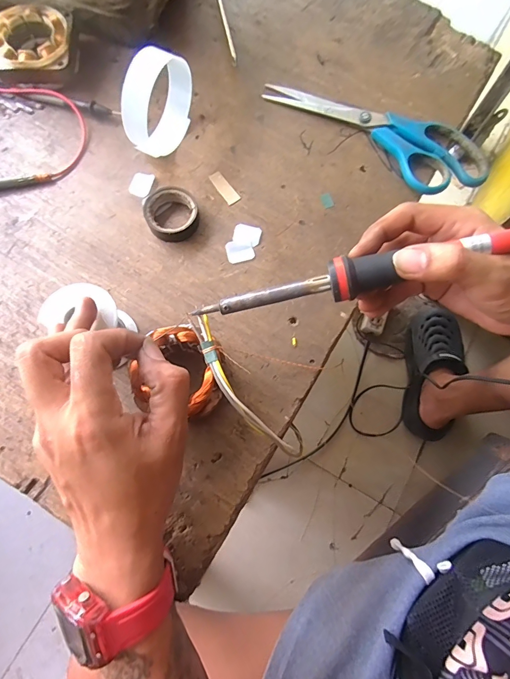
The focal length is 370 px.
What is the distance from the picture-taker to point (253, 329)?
323 mm

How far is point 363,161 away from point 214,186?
151mm

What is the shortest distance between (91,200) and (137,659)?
1.177ft

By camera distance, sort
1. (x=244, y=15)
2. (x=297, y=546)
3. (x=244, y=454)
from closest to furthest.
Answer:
(x=244, y=454), (x=244, y=15), (x=297, y=546)

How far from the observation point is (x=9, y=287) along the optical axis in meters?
0.330

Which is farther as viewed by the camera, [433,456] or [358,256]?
[433,456]

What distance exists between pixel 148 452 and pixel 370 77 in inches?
17.28

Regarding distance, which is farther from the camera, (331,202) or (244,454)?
(331,202)

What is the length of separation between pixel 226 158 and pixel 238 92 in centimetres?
8.5

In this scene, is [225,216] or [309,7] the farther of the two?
[309,7]

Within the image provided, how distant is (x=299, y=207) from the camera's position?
1.169ft

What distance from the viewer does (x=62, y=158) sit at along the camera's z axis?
0.367m

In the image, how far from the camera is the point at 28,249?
1.115 feet

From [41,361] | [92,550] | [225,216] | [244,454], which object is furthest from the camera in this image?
[225,216]

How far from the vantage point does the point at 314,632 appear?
0.395 meters

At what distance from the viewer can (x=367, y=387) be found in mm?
799

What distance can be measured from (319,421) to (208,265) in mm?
539

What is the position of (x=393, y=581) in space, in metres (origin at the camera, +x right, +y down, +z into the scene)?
(0.157, 0.274, 0.414)

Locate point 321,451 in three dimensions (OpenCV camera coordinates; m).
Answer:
(0.139, 0.234, 0.768)

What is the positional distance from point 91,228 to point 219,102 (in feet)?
0.619

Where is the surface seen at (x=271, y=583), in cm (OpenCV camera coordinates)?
(3.2, 46.8, 70.6)

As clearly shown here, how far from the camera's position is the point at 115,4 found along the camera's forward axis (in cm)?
35.1

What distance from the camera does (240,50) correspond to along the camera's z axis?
40.8 cm
